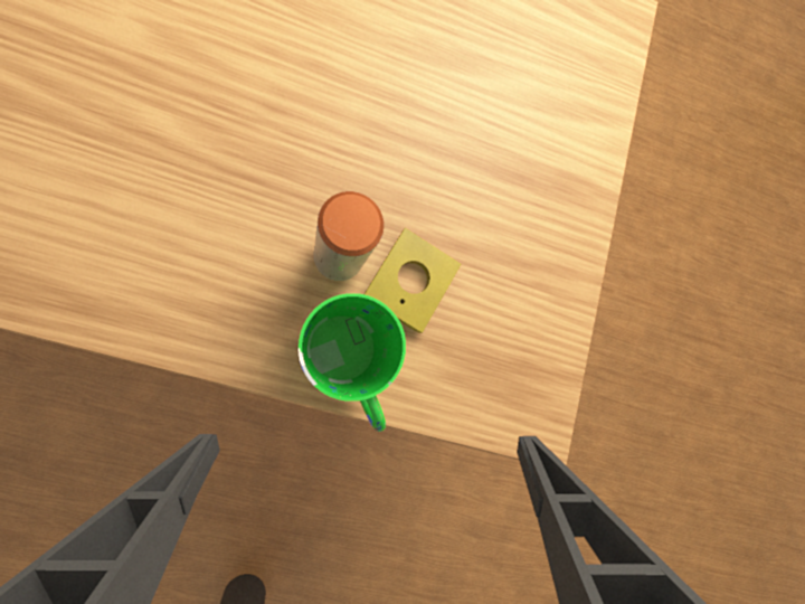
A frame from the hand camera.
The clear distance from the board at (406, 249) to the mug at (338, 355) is 2 cm.
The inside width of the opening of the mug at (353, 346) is 8 cm.
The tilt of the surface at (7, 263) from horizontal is 0°.
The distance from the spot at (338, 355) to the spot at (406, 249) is 13 cm.
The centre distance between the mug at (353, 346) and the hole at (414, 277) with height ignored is 11 cm.
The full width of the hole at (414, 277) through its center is 4 cm.
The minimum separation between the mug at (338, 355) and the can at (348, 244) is 3 cm.
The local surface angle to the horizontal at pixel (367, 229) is 0°.
